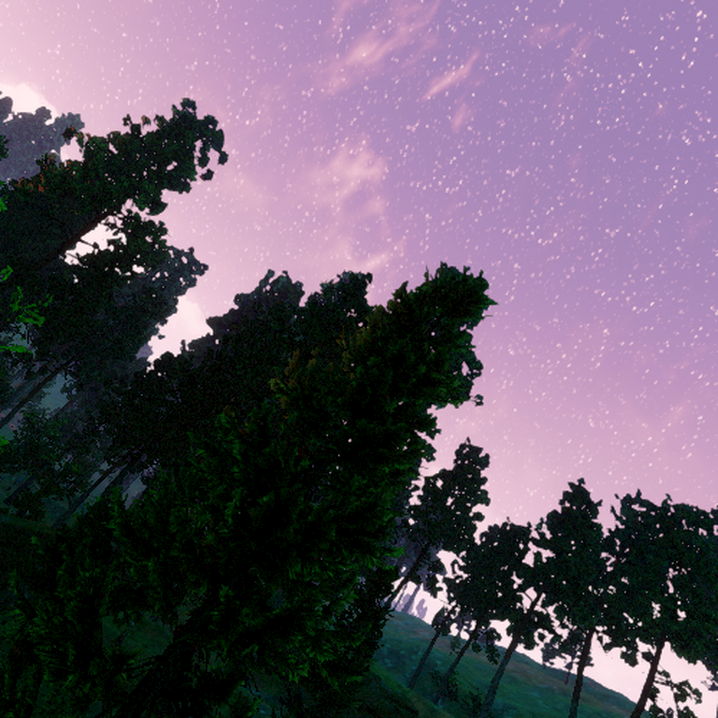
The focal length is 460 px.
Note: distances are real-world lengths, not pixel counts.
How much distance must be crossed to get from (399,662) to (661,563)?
1518 inches

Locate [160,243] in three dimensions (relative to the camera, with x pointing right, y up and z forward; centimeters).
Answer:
(-2854, 1667, 6416)

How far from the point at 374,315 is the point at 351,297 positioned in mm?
42873

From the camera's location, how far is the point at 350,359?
16410mm

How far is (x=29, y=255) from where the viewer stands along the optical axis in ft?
215

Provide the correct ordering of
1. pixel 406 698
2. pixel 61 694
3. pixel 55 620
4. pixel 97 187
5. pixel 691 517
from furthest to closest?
pixel 691 517 → pixel 97 187 → pixel 406 698 → pixel 61 694 → pixel 55 620

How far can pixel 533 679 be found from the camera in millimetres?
81377

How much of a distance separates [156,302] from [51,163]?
22420mm

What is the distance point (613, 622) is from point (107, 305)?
75974 mm

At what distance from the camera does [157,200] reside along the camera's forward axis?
2472 inches

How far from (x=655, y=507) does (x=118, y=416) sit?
72.5 metres

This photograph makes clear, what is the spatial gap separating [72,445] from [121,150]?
1528 inches

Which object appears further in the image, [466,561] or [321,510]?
[466,561]

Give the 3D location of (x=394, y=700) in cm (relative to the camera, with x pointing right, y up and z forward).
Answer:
(336, -3286, 4668)

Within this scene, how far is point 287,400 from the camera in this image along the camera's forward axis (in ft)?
47.5

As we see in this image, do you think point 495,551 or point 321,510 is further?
point 495,551

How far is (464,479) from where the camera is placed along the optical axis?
62.9 m

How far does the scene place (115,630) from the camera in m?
34.6

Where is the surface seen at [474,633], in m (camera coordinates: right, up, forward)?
(14.12, -33.82, 59.61)

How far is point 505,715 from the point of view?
63.4m

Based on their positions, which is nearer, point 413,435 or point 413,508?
point 413,435

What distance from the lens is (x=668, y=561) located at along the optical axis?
59297 mm

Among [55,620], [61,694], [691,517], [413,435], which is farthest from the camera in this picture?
[691,517]
